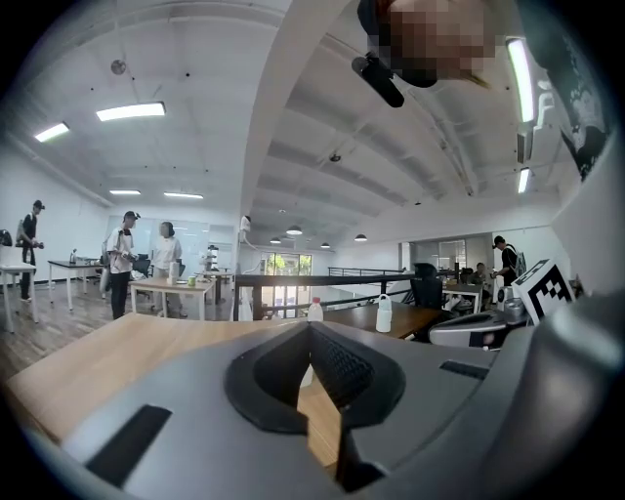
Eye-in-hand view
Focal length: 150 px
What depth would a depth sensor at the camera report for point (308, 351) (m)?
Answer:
The depth is 0.10m.
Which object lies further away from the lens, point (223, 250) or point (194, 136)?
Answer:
Point (223, 250), I'd say.
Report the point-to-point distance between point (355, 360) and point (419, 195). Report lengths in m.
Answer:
I get 6.25m.
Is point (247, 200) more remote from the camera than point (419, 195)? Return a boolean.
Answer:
false
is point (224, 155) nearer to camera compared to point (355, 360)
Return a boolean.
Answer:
false
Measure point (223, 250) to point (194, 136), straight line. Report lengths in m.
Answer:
They're about 3.63m apart.
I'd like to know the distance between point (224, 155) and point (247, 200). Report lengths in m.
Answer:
Estimated: 1.81m.
